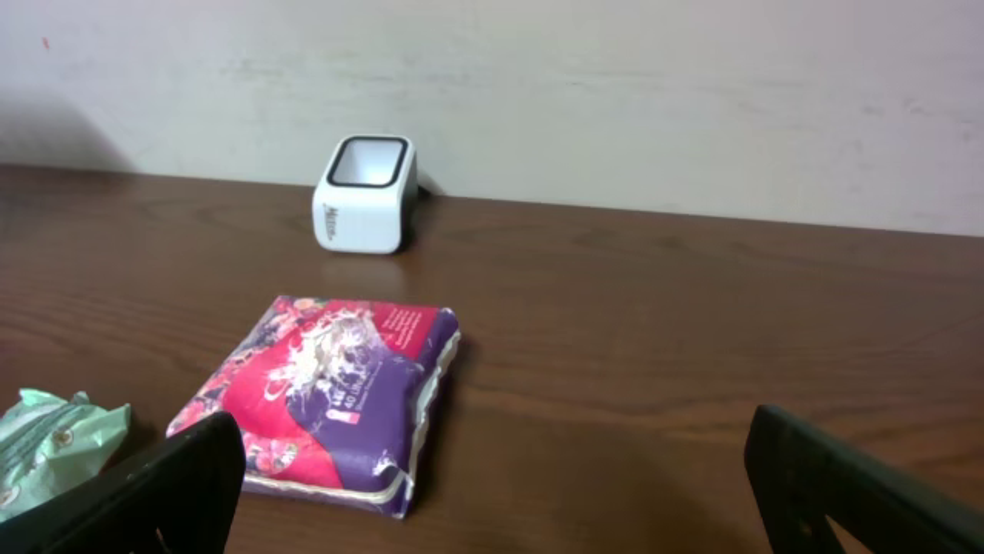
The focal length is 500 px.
- Find the distance between the mint-green packet @ [63, 436] and the camera.
- around 25.8 centimetres
- Is the target, the mint-green packet @ [63, 436], left or right of where the fingers are?
- left
